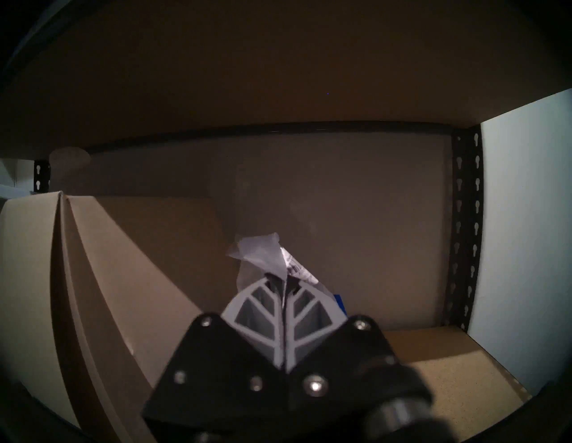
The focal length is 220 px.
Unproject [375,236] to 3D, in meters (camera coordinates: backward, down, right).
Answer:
(-0.376, 0.029, 0.161)

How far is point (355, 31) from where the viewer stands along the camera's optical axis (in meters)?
0.128

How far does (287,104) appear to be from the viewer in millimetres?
267

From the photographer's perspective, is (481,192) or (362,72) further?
(481,192)

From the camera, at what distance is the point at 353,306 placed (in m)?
0.391

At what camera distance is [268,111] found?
0.291 m

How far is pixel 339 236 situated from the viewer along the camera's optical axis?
380mm

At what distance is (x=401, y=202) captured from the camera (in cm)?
36.5

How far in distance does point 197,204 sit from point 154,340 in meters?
0.195

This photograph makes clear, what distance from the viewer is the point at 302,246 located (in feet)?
1.271

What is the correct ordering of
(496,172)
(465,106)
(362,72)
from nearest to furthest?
(362,72)
(465,106)
(496,172)

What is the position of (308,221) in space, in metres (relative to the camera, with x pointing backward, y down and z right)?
(-0.382, 0.001, 0.042)

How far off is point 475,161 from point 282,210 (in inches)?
13.51

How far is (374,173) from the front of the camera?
0.363 meters

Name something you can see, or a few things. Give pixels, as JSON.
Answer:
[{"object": "crinkly plastic bag", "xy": [263, 256]}]

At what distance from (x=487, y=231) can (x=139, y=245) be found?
1.796ft

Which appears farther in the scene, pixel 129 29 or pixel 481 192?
pixel 481 192

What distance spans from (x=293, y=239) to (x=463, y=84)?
0.320 meters
